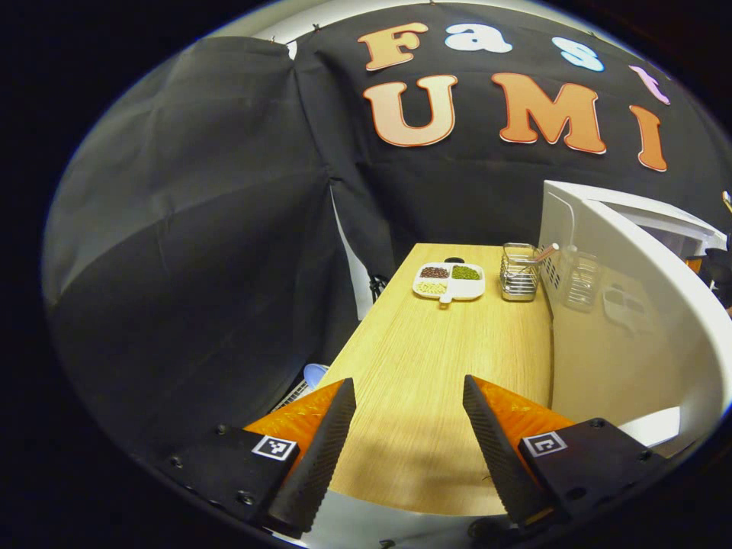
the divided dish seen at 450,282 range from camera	55 centimeters
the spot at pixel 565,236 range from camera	32 centimeters
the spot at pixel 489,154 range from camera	65 centimeters
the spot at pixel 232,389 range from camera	64 centimeters
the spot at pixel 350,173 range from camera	96 centimeters
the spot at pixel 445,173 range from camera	76 centimeters
